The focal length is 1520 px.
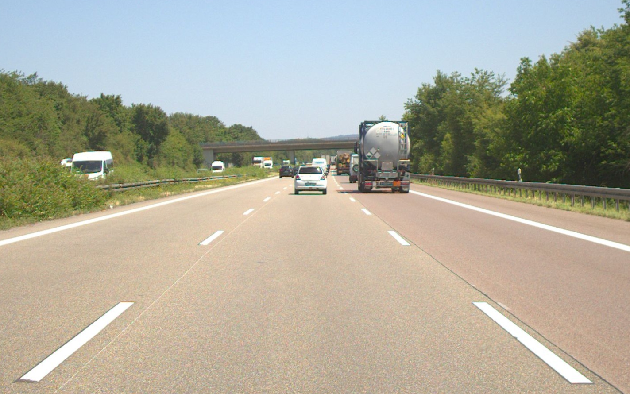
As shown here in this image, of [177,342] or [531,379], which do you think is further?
[177,342]

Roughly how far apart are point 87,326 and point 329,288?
4933 mm

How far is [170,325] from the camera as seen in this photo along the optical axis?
14.3m

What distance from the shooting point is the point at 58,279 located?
19.6 meters

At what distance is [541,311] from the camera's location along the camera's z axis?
1558cm

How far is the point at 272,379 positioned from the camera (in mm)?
10718

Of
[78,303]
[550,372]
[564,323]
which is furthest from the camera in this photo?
[78,303]

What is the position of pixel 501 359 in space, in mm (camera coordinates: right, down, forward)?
(1446, 1252, 11781)

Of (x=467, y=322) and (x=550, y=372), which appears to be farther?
(x=467, y=322)

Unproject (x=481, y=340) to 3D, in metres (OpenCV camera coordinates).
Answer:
(1.44, 1.23, 13.08)

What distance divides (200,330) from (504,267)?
30.6 feet

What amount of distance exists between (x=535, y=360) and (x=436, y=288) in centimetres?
662

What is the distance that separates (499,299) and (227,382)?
23.3 feet

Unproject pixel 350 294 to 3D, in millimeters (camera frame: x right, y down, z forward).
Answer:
(416, 1125, 17685)

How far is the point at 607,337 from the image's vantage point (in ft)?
44.2

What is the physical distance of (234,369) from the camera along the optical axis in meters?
11.3

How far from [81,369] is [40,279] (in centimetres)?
887

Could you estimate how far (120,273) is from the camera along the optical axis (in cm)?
2065

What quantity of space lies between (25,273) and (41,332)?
23.5 ft

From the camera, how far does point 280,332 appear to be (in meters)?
13.8

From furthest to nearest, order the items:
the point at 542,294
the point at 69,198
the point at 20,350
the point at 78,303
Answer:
the point at 69,198 → the point at 542,294 → the point at 78,303 → the point at 20,350

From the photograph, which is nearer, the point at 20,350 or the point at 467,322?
the point at 20,350

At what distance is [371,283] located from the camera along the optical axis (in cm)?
1931
